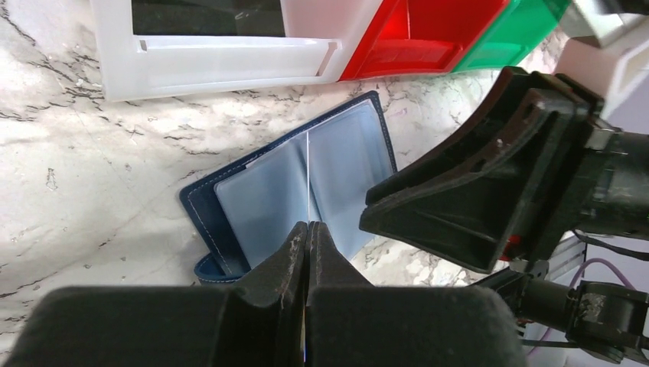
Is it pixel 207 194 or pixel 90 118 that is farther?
pixel 207 194

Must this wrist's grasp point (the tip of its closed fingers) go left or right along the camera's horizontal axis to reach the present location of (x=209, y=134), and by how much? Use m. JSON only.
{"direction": "left", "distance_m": 0.059}

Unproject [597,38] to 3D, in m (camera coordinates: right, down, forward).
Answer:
(0.120, -0.066, 0.146)

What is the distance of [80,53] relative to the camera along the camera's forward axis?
0.145 meters

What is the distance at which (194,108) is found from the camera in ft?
0.582

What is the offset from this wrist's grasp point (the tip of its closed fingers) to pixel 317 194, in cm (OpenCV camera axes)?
(0.1, -1.4, 8.0)

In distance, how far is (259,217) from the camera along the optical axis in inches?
8.06

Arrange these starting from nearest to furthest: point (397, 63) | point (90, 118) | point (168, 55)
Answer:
point (168, 55) → point (90, 118) → point (397, 63)

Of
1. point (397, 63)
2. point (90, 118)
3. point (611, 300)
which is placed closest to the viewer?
point (90, 118)

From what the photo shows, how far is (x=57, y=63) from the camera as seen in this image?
14.0cm

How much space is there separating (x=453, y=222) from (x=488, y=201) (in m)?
0.022

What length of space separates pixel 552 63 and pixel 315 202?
47.5 cm

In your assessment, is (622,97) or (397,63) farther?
(397,63)

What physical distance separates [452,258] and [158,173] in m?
0.169

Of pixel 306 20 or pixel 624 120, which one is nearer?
pixel 306 20

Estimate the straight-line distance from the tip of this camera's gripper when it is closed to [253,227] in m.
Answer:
0.066

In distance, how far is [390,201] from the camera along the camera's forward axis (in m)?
0.197

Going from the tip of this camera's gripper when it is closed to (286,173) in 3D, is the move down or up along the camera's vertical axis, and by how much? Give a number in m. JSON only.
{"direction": "up", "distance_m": 0.027}

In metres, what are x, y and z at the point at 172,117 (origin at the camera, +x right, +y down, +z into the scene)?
(-0.081, -0.036, 0.171)

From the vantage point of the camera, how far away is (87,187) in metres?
0.152

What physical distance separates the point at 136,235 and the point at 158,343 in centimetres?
16.0

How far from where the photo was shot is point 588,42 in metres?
0.157

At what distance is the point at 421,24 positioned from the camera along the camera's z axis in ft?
0.867

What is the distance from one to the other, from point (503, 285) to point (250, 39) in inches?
17.72

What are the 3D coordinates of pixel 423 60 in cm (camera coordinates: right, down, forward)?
(6.8, -9.0, 23.4)

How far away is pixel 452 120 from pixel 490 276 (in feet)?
0.750

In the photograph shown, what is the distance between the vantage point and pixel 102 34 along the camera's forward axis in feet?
0.355
